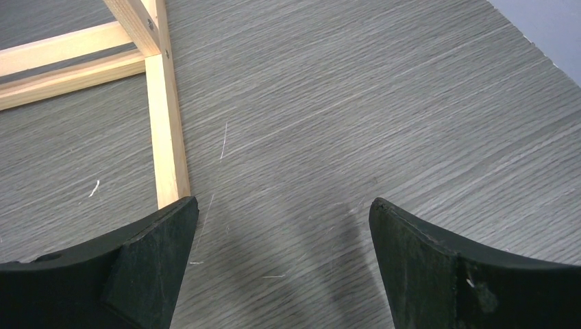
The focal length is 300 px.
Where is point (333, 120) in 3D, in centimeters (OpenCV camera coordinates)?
(3.2, -3.2, 20.2)

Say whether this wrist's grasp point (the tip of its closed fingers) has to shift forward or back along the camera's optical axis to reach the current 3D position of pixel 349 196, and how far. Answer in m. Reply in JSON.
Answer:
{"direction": "forward", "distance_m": 0.033}

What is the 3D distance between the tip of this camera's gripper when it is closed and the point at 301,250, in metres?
0.04

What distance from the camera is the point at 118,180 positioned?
19.6 cm

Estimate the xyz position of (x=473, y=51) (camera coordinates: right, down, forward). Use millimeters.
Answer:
(138, -86, 217)

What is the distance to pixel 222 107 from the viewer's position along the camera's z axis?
0.21m

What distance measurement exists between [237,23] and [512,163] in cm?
22.3

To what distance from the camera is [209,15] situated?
0.25m

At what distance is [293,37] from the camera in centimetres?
23.2

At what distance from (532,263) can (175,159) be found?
161 mm

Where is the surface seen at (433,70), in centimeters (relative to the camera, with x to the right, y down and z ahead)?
(10.6, -7.1, 21.3)

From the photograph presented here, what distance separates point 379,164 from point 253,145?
0.272 ft

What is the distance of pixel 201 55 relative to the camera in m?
0.23

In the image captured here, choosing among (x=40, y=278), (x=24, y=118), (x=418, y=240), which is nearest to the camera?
(x=40, y=278)

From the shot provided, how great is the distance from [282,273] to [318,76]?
138 mm

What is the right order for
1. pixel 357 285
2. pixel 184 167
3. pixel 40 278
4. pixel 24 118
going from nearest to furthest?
pixel 40 278, pixel 357 285, pixel 184 167, pixel 24 118

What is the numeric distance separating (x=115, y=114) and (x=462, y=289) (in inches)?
9.15

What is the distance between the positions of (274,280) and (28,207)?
0.558 feet

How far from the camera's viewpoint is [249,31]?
0.24 meters

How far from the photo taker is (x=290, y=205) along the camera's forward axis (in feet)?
0.60

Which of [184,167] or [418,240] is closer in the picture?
[418,240]

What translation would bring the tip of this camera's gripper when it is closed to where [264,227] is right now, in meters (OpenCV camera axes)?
(-0.011, 0.018, 0.029)

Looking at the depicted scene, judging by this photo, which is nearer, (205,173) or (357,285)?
(357,285)

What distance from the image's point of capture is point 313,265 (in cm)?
16.9

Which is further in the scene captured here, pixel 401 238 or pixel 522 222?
pixel 522 222

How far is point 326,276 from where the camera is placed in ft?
0.55

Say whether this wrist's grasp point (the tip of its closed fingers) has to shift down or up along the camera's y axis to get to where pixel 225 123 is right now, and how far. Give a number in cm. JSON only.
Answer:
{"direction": "up", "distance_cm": 5.0}
